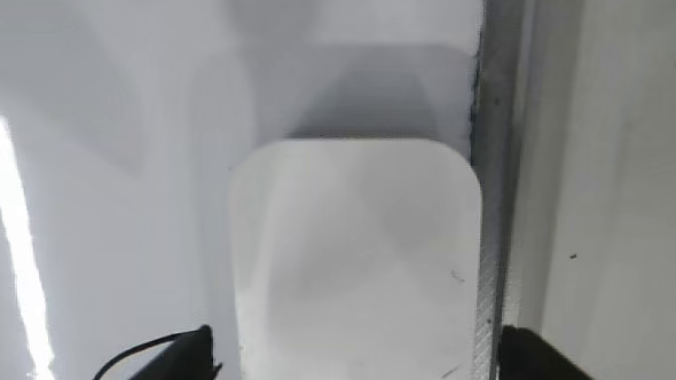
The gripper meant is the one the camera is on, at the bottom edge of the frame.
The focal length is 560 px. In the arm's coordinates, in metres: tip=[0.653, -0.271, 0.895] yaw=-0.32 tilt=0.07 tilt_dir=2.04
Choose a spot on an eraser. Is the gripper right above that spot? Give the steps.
Eraser: pixel (356, 374)
Where the gripper would land: (356, 313)
Error right in the image ≈ 0.000 m
Error up in the image ≈ -0.019 m
Image right, in the arm's axes = (cos(yaw), sin(yaw)) = (cos(-0.32), sin(-0.32)) = (0.949, -0.315)
Image up, in the arm's axes = (-sin(yaw), cos(yaw)) = (0.315, 0.949)
Move = error right × image right + error up × image up = 0.000 × (0.949, -0.315) + (-0.019) × (0.315, 0.949) = (-0.006, -0.018) m
Target = tip + move = (0.653, -0.271) + (-0.006, -0.018) = (0.647, -0.289) m
Length of the move = √((-0.006)² + (-0.018)²) = 0.019 m
Lined up (within 0.02 m)? 0.019 < 0.02, so yes
